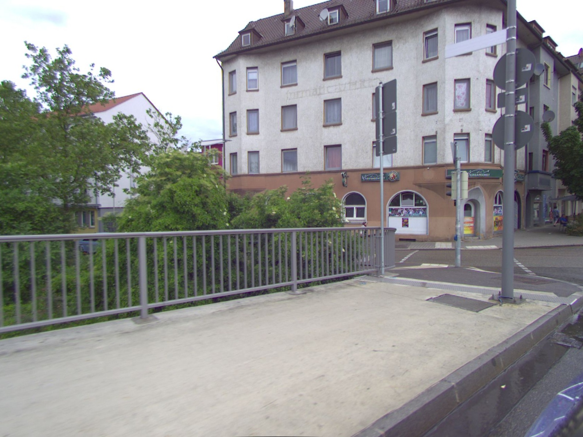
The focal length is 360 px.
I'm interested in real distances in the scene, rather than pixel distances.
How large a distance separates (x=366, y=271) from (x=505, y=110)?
5834 millimetres

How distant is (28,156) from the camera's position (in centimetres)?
1862

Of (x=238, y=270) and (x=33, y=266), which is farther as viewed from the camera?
(x=33, y=266)

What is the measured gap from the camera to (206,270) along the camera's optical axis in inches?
454

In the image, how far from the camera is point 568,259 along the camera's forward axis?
43.6 ft

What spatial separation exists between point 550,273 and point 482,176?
1373cm

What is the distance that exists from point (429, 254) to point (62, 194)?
18.0 metres

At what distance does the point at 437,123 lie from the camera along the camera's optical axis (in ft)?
77.0

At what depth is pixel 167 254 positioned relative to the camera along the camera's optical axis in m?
10.7

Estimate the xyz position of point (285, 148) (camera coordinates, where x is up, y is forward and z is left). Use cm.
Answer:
(510, 2714, 47)

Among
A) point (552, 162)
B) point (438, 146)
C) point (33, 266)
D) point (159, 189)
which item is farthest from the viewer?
point (552, 162)

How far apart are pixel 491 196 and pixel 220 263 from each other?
18470 millimetres

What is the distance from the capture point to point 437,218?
2281 centimetres

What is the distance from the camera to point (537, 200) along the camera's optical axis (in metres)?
29.2

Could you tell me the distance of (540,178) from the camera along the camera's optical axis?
27.6 m

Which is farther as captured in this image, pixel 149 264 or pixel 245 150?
pixel 245 150

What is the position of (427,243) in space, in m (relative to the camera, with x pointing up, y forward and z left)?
(-1.38, 21.54, -7.98)

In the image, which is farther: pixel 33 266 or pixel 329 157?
pixel 329 157

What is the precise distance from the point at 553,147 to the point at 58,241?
94.7 feet

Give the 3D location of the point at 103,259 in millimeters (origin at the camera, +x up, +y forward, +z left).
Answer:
(-1305, 11651, 6166)

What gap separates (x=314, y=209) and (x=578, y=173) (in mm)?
21811

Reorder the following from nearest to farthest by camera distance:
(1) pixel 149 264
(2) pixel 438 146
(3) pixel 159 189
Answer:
(1) pixel 149 264 → (3) pixel 159 189 → (2) pixel 438 146

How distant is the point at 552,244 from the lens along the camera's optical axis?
1914 centimetres
